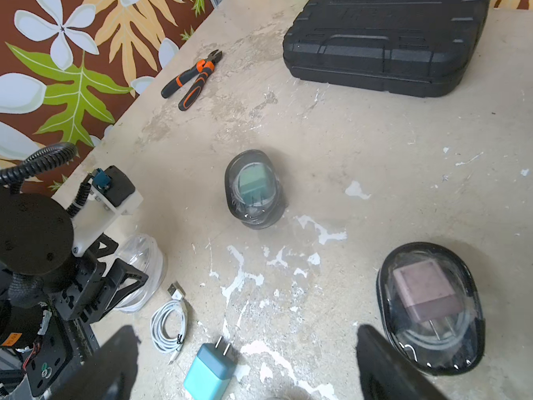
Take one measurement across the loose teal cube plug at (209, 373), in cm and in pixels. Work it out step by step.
True span ≈ 4.6 cm
Edge pixels: (191, 364), (229, 383)
Span in pixels = sqrt((229 - 191)^2 + (383 - 364)^2) = 42 px
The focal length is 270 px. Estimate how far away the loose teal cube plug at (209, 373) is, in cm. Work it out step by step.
Distance = focal length * true span / span in pixels = 270 * 4.6 / 42 = 29.6 cm
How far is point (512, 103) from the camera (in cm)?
31.1
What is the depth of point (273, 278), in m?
0.332
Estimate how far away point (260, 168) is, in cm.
37.5
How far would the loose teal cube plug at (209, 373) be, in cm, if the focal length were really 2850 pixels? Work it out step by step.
Distance = focal length * true span / span in pixels = 2850 * 4.6 / 42 = 312.1 cm
